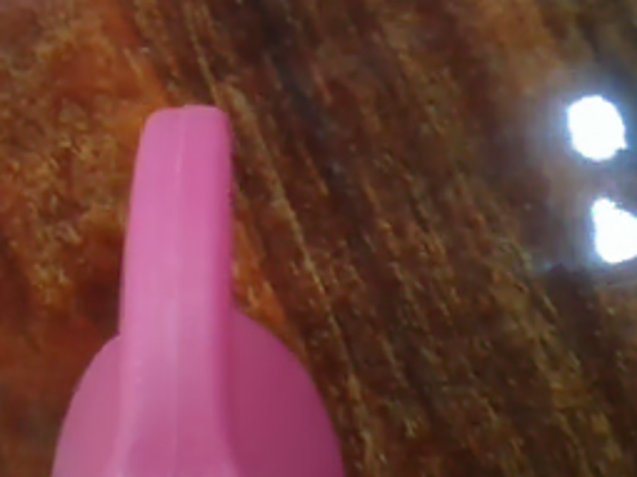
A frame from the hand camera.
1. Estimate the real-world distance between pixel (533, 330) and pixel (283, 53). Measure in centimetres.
15.3 cm
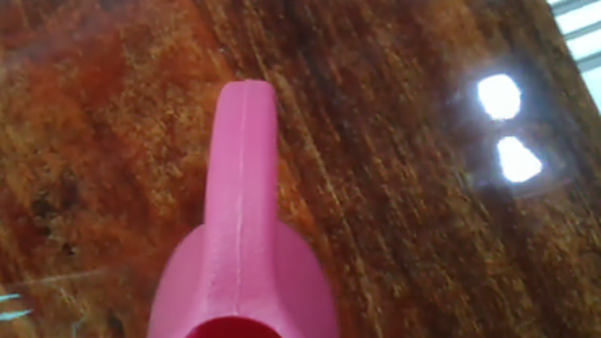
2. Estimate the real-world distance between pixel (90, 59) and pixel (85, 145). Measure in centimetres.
5.7 cm
